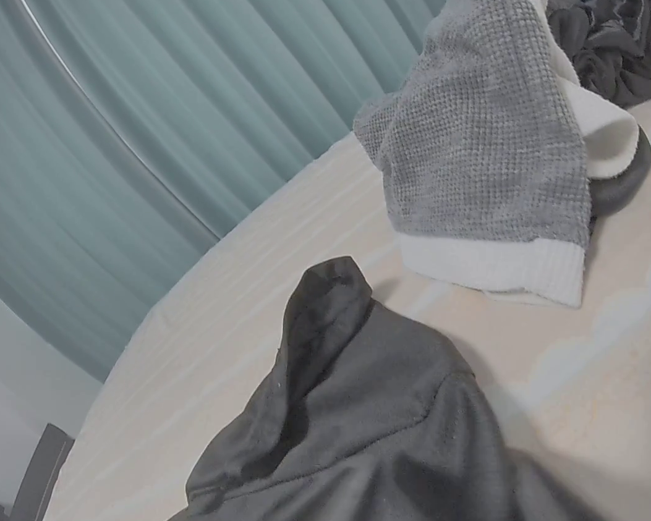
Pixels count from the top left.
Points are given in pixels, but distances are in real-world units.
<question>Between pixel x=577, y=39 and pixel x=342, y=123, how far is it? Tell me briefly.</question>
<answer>I'd say 49.9 in.</answer>
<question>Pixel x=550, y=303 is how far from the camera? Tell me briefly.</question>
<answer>That's 4.1 in.</answer>
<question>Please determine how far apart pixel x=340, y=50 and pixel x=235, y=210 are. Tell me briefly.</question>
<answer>About 32.4 in apart.</answer>
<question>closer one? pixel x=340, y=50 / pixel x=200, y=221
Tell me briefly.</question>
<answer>Should be pixel x=340, y=50.</answer>
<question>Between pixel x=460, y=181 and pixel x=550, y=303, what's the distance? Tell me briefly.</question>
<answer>That's roughly 2.8 in.</answer>
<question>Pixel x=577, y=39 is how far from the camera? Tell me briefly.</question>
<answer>It's roughly 5.1 in from the lens.</answer>
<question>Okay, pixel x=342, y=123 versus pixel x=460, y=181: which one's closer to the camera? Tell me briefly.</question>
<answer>Closer: pixel x=460, y=181</answer>
